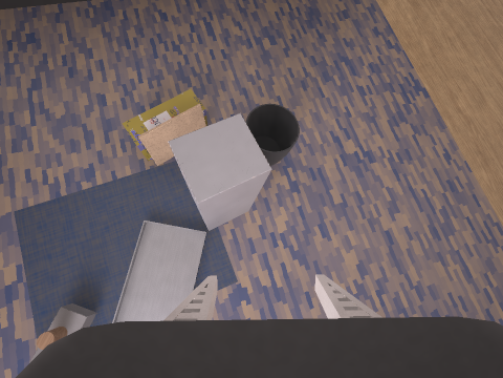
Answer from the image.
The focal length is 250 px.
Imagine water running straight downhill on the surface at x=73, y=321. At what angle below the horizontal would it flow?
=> 0 degrees.
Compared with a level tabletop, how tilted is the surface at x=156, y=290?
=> 0 degrees.
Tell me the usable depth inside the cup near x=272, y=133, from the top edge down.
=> 9.1cm.
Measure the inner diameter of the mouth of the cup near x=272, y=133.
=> 8.9cm.
